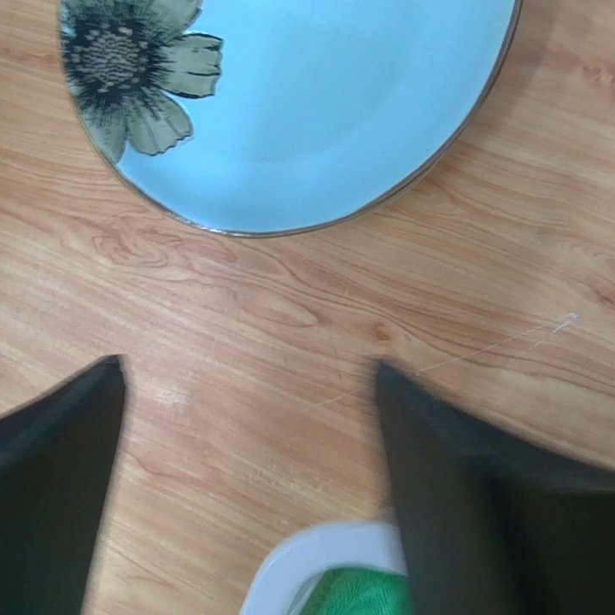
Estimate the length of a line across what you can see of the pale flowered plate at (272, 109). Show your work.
Real span: about 17.0 cm
Edges: (80, 117), (469, 117)
Span in pixels = 469 - 80 = 389 px
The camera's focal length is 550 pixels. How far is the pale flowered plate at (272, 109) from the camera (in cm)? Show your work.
Distance = focal length * real span / span in pixels = 550 * 17.0 / 389 = 24.0 cm
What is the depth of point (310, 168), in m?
0.235
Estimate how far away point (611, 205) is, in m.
0.231
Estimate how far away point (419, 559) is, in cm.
10.1
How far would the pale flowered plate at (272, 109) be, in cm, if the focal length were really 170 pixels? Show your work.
Distance = focal length * real span / span in pixels = 170 * 17.0 / 389 = 7.4 cm
